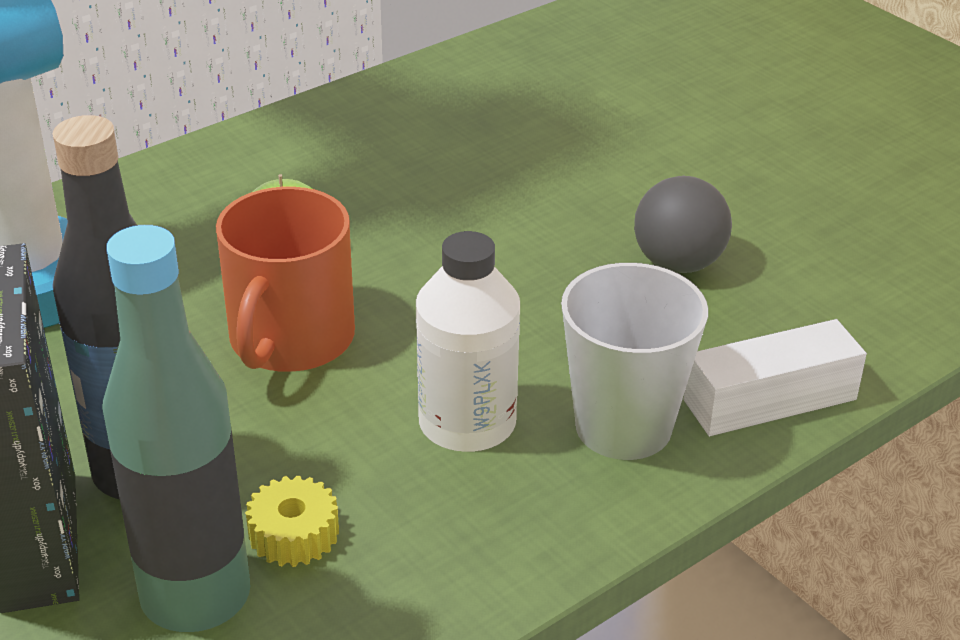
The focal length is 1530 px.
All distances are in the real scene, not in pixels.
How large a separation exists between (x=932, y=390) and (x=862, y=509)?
724mm

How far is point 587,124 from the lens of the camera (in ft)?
4.002

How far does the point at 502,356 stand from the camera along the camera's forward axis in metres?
0.886

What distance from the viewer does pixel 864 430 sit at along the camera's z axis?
94.3 centimetres

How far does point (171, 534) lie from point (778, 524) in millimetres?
1162

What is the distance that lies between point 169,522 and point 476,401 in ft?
0.695

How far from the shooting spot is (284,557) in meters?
0.847

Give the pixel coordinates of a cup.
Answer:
(627, 381)

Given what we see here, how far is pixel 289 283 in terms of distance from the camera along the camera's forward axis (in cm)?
93.6

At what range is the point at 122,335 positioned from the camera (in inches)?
28.06

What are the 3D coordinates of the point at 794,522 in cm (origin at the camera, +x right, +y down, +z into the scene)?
(36.5, 23.5, 177.7)

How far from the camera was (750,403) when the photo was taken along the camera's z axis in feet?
3.049

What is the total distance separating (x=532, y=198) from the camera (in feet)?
3.729

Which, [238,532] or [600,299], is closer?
[238,532]

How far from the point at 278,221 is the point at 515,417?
8.18 inches

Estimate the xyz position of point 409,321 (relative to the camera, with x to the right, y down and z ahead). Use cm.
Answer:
(-4.7, 0.1, 102.0)

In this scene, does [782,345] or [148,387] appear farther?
[782,345]

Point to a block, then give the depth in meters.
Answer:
(774, 377), 0.923 meters
